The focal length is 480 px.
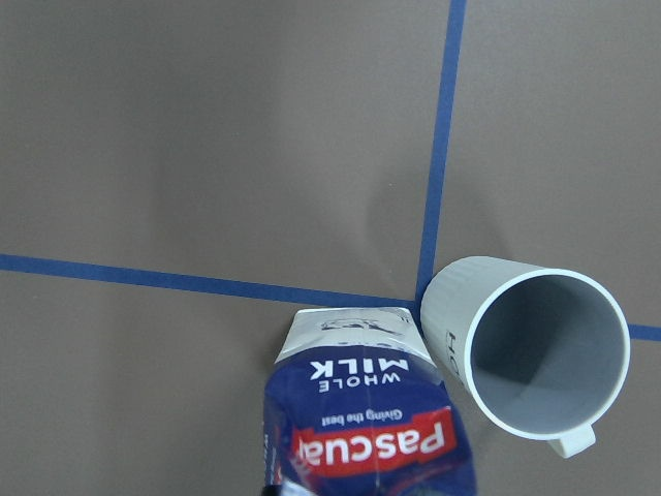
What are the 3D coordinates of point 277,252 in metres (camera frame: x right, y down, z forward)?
(-0.034, 0.001, 0.308)

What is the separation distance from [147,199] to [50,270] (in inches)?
2.93

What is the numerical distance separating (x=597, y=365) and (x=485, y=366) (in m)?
0.078

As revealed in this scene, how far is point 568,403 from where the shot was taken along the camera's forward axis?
247 mm

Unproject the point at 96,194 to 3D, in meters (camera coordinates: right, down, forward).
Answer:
(-0.145, -0.035, 0.297)

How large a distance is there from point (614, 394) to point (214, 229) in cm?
23.7

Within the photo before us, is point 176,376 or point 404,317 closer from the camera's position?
point 404,317

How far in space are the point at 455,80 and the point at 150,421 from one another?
0.967ft

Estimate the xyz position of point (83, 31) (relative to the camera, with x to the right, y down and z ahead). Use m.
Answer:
(-0.149, -0.132, 0.288)

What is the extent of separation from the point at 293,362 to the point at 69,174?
0.199 meters

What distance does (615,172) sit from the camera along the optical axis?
31.9 centimetres

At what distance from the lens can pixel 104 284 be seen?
0.990ft

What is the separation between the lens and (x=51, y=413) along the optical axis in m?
0.306

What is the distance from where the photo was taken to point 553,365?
0.274 m

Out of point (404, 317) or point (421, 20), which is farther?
point (421, 20)

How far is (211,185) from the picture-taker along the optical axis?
301mm

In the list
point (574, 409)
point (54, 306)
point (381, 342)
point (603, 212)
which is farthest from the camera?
point (603, 212)

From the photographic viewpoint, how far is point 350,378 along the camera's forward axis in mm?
176

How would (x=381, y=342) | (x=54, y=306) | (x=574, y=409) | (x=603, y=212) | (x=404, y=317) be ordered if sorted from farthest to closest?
(x=603, y=212)
(x=54, y=306)
(x=404, y=317)
(x=574, y=409)
(x=381, y=342)

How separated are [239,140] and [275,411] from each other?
0.184 meters

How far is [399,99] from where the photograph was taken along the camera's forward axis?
305 mm

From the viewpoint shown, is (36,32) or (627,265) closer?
(36,32)

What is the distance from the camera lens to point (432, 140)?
309 mm
